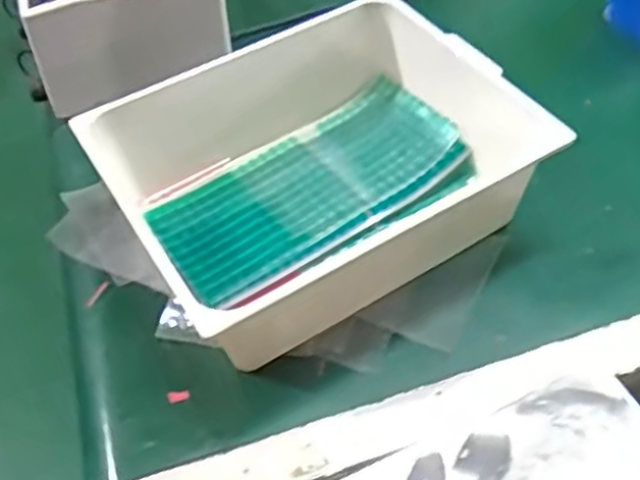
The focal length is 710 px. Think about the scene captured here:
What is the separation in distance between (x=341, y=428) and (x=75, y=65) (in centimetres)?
50.8

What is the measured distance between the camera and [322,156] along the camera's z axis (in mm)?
747

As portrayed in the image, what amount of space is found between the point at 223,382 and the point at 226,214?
0.588 ft

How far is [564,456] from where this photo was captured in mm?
410

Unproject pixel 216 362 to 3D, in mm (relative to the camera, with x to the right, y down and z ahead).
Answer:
(-89, 105, 611)

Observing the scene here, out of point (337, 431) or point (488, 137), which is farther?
point (488, 137)

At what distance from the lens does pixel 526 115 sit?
633 mm

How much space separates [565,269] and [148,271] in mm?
388

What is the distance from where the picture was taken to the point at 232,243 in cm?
68.3

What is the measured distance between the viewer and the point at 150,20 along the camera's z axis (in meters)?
0.78

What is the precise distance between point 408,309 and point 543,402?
0.682 feet

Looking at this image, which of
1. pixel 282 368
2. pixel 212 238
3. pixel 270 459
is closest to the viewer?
pixel 270 459

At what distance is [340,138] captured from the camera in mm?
762

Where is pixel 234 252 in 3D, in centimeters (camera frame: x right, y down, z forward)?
(-8.1, 1.2, 67.6)

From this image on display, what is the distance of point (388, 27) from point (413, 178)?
17.0cm

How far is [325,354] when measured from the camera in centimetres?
60.9

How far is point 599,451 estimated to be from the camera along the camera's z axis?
0.41m

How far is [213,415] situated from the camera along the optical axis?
0.58 meters

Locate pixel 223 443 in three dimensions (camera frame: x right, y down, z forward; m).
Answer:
(-0.077, 0.163, 0.566)

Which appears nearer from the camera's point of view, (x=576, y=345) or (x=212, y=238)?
(x=576, y=345)

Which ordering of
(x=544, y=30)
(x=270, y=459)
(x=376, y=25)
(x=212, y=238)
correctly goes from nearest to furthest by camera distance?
(x=270, y=459), (x=212, y=238), (x=376, y=25), (x=544, y=30)

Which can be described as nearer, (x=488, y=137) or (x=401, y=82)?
(x=488, y=137)

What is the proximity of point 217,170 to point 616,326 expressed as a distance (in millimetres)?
414
